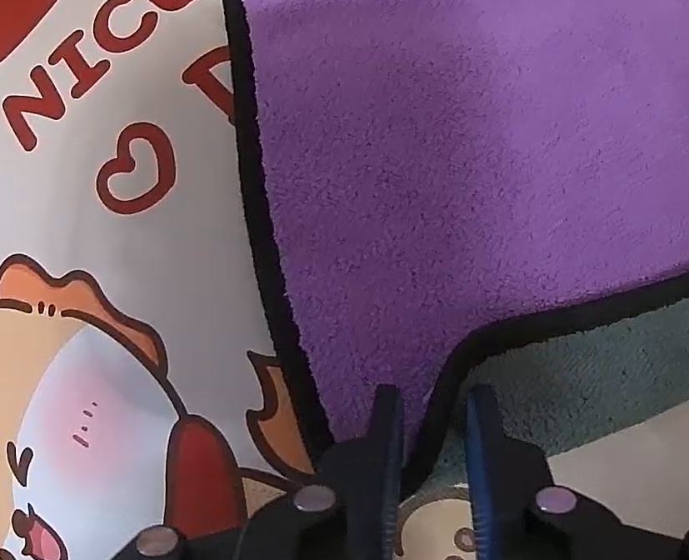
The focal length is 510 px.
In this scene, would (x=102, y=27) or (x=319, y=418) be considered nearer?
(x=319, y=418)

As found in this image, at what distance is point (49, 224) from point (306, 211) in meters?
0.090

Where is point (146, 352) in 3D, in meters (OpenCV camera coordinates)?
(-0.061, 0.022, 0.147)

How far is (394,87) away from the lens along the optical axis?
15.4 cm

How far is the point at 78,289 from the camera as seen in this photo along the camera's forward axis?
0.150 metres

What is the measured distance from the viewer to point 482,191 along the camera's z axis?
0.484 feet

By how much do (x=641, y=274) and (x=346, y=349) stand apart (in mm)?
95

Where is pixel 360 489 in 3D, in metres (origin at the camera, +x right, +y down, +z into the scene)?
(0.002, 0.037, 0.086)

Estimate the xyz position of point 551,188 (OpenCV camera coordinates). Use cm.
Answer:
(6.3, -2.8, 14.7)

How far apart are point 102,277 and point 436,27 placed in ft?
0.446

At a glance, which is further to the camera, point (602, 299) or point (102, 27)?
point (102, 27)

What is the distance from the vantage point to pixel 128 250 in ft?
0.497

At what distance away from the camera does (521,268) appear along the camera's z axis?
143 millimetres

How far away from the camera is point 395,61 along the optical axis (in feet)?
0.508

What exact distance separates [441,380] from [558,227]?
0.062 metres

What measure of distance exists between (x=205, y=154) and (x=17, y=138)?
0.081 m

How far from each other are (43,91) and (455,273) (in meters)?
0.164

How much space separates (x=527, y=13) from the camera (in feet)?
0.518

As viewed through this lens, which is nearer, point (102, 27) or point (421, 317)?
point (421, 317)

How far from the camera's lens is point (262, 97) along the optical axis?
0.154 m

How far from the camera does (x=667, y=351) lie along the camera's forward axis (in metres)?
0.136
